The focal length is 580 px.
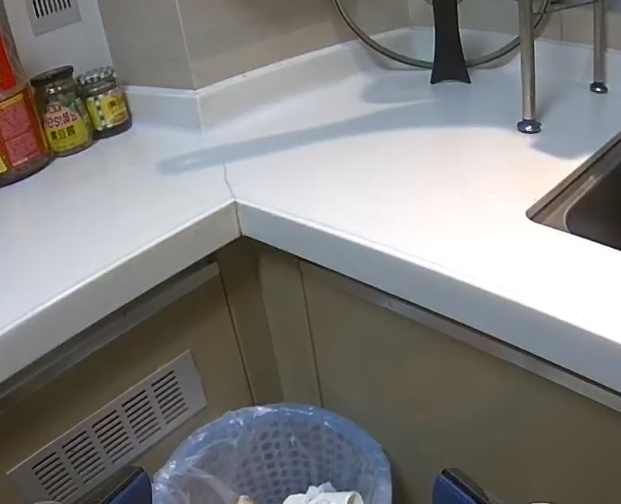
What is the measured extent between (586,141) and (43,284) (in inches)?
22.97

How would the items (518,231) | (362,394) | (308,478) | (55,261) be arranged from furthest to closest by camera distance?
1. (308,478)
2. (362,394)
3. (55,261)
4. (518,231)

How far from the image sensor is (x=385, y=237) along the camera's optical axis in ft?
1.534

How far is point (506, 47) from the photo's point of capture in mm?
889

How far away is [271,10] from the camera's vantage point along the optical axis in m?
0.804

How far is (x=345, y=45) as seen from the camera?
2.982 ft

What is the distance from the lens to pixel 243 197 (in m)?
0.569

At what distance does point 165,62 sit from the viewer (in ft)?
2.554

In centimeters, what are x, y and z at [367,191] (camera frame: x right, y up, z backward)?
(5.3, 5.7, -54.7)

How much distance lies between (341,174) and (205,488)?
1.208ft

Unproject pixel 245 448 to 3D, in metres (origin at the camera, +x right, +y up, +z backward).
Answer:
(-0.074, -0.224, -0.649)

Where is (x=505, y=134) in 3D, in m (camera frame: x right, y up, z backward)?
(0.223, 0.139, -0.649)

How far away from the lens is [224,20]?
0.755 m

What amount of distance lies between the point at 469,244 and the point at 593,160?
9.74 inches

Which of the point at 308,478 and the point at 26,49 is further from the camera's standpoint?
the point at 26,49

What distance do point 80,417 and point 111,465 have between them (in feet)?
0.247

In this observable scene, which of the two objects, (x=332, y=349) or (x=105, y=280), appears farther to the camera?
(x=332, y=349)

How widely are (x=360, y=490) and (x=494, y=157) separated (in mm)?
386

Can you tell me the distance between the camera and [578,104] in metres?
0.735

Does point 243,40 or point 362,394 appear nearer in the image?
point 362,394

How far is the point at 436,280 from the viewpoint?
0.422 meters

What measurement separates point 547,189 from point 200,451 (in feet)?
1.482

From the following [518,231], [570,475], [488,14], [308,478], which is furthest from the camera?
[488,14]
